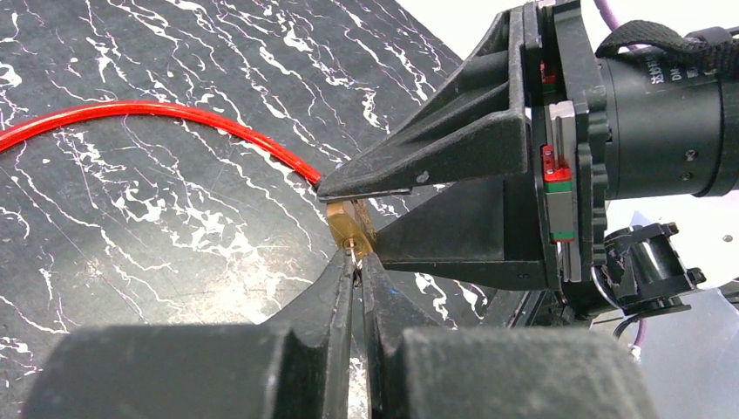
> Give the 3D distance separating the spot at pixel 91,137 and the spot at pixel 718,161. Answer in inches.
17.7in
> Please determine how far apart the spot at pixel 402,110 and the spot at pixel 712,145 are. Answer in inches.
16.9in
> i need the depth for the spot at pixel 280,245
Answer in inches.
14.9in
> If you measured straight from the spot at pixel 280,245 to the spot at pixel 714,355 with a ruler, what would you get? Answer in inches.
24.4in
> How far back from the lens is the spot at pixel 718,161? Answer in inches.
4.8in
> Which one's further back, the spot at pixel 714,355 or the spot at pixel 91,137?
The spot at pixel 714,355
